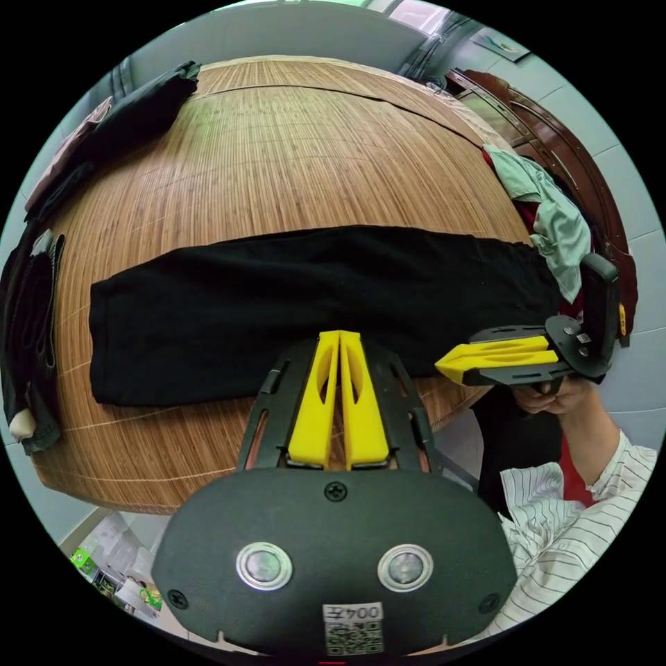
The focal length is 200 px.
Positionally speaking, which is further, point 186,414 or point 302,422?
point 186,414

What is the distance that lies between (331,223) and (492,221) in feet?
1.447

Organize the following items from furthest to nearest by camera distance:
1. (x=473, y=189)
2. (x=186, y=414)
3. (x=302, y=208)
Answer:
(x=473, y=189) > (x=302, y=208) > (x=186, y=414)

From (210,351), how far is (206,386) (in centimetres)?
3.3

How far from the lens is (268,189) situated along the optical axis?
19.5 centimetres

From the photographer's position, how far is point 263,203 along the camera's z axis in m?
0.192

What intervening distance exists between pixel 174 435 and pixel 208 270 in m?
0.168

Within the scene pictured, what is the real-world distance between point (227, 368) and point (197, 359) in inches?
1.23

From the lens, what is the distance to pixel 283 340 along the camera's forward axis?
6.90 inches

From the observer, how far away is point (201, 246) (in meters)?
0.164

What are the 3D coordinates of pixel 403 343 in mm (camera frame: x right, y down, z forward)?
(74, 5, 203)

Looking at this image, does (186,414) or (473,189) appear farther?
(473,189)

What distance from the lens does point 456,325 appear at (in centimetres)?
22.4

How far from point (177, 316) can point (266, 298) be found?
0.297ft

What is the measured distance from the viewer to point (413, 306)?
210mm

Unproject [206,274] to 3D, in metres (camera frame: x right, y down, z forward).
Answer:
(-0.123, -0.062, 0.158)

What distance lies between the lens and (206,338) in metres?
0.157

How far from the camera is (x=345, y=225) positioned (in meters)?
0.214

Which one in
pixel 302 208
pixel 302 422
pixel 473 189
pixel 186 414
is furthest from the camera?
pixel 473 189

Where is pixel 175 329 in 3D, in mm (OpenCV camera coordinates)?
(-151, -10, 150)

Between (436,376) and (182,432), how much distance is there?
28.9cm

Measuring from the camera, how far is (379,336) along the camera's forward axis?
19.8cm

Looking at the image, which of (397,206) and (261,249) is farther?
(397,206)
